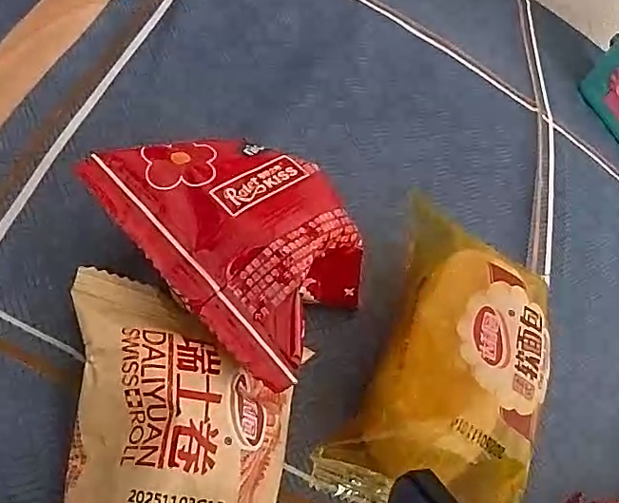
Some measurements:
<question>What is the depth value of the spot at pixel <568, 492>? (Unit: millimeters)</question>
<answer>Approx. 208 millimeters</answer>
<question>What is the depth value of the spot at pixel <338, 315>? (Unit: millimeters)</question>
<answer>Approx. 191 millimeters</answer>
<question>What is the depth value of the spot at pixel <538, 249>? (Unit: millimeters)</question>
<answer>Approx. 257 millimeters</answer>
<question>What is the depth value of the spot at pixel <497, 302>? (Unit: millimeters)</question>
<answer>Approx. 170 millimeters</answer>
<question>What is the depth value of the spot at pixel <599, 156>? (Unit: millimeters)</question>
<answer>Approx. 331 millimeters</answer>
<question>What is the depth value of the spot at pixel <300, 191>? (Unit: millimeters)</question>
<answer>Approx. 151 millimeters</answer>
